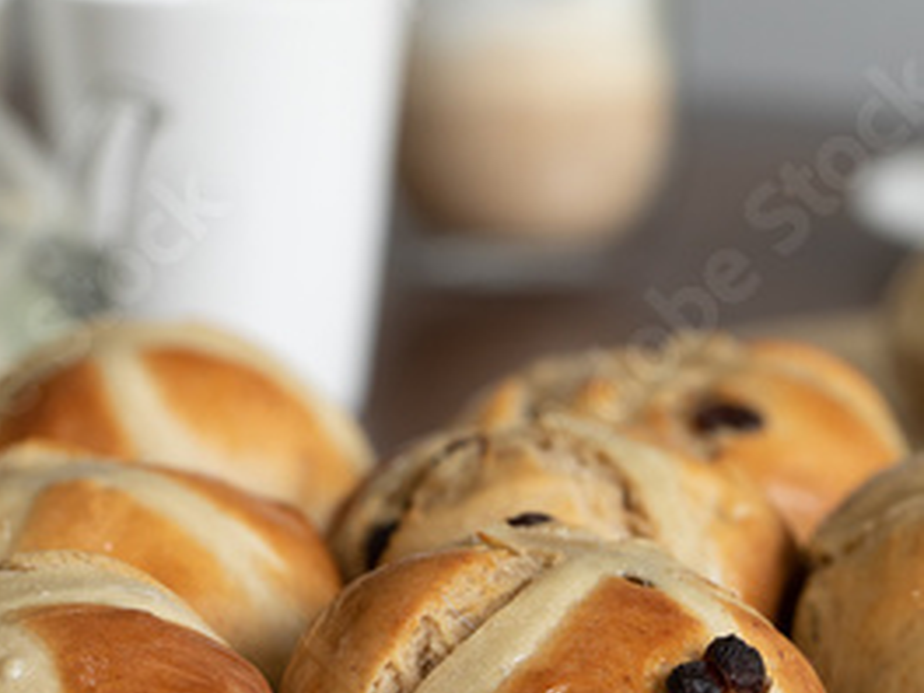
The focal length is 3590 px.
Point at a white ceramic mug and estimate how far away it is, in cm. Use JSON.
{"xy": [232, 127], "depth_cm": 77.4}
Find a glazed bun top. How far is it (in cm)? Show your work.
Position in the image: (726, 411)
Opposite edges: (491, 386), (904, 442)
Size in the image = sqrt((904 - 491)^2 + (442 - 386)^2) = 417 px
Actual size ≈ 7.6 cm
Depth = focal length * actual size / size in the image = 3590 * 7.6 / 417 = 65.4 cm
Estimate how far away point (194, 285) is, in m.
0.78
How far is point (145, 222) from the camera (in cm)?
76.7
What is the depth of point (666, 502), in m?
0.60
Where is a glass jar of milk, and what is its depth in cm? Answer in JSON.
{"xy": [537, 68], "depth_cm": 89.3}
